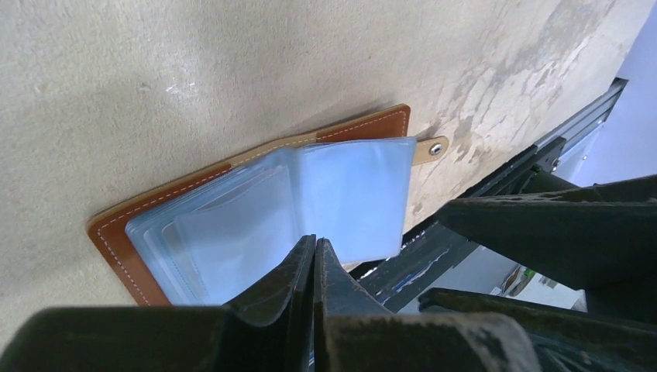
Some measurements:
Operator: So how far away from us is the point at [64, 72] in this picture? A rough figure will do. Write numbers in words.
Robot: ten centimetres
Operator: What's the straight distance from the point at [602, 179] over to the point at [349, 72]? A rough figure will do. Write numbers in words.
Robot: sixty-seven centimetres
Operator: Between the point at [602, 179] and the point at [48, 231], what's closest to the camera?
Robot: the point at [48, 231]
